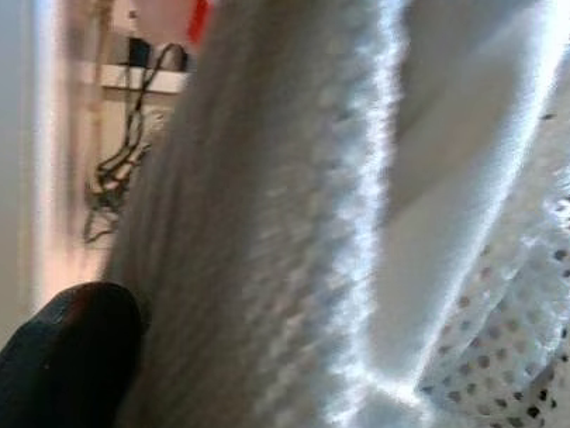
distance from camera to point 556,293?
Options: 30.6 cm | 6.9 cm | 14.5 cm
6.9 cm
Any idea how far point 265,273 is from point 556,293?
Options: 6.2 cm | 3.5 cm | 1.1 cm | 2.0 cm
3.5 cm
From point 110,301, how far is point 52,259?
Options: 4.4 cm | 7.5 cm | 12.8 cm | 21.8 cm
21.8 cm
